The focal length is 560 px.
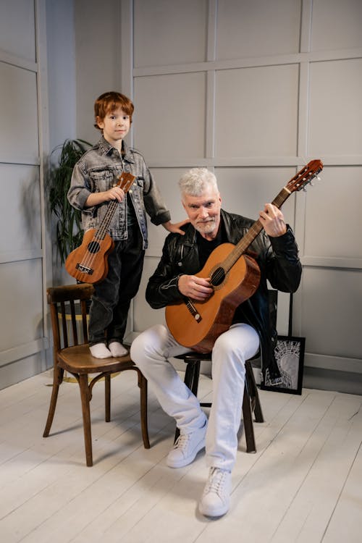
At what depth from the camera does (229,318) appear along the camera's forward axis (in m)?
2.29

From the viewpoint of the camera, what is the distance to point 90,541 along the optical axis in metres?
1.85

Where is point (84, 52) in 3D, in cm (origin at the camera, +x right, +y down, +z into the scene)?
(-64, -144, 370)

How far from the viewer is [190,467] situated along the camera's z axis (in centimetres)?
236

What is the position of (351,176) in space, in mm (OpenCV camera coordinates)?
(927, -518, 3059)

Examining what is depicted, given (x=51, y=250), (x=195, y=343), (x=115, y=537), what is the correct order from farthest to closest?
(x=51, y=250)
(x=195, y=343)
(x=115, y=537)

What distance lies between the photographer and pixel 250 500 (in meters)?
2.10

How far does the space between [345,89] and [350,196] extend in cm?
57

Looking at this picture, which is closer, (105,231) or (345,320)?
(105,231)

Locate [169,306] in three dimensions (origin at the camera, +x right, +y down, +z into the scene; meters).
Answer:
(-0.05, 0.15, 2.46)

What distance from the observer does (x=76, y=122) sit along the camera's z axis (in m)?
3.79

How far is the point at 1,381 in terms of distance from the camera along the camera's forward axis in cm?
327

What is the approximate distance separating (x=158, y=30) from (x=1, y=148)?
1216 mm

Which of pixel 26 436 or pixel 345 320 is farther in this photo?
pixel 345 320

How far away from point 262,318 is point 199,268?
35 centimetres

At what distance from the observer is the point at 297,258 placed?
2252 mm

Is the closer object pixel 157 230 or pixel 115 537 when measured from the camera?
pixel 115 537

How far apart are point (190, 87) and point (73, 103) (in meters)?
0.85

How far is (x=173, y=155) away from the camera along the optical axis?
11.5ft

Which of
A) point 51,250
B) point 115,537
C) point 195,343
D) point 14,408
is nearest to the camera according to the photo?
point 115,537

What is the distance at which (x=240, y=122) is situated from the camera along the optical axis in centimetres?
330

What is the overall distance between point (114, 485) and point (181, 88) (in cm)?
233

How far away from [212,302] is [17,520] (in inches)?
42.0
